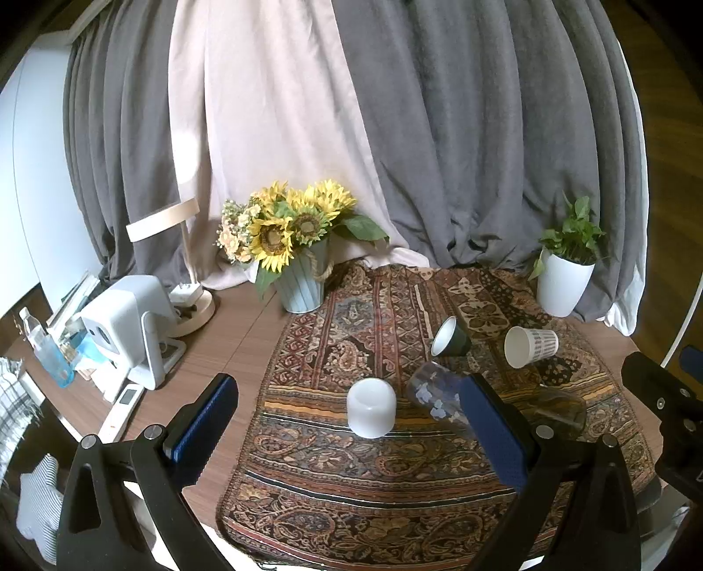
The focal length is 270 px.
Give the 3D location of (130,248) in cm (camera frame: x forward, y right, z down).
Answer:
(72.0, -77.5, -17.7)

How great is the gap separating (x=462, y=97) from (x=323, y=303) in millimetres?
561

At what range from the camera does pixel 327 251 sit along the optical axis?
1.789 feet

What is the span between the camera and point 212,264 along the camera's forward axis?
731 millimetres

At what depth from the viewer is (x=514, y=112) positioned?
356 mm

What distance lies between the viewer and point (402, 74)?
377 mm

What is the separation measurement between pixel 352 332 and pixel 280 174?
38.3 cm

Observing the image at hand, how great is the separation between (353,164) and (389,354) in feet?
1.302

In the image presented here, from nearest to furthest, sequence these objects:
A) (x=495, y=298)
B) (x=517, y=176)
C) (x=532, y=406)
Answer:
(x=532, y=406)
(x=517, y=176)
(x=495, y=298)

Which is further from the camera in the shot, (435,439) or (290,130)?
(290,130)

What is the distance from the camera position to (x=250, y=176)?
54.4 cm

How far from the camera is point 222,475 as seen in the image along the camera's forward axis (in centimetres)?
27.7

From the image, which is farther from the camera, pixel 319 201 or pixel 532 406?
pixel 319 201

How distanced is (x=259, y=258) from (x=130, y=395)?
14.80 inches

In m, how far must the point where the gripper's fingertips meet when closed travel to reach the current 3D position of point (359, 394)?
0.210

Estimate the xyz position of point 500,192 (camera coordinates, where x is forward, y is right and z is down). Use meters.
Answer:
(0.466, 0.316, -0.220)

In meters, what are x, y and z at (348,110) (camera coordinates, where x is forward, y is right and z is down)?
(0.506, 0.001, -0.429)

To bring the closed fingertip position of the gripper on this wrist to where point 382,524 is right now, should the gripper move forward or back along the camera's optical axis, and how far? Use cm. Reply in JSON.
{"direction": "forward", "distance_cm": 9.3}

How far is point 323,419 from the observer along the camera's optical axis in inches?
14.21

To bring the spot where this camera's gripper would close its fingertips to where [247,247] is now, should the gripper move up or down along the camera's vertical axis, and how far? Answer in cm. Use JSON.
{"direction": "up", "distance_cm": 12.1}

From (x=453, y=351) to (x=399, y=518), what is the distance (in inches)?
10.85

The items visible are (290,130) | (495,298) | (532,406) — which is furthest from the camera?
(495,298)

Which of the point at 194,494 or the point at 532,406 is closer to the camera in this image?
the point at 194,494

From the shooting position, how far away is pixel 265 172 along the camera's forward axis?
54.3cm

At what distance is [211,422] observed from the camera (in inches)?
3.20

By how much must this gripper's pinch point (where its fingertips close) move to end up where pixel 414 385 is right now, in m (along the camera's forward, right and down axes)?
(0.205, 0.087, 0.080)

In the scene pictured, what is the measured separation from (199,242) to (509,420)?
809mm
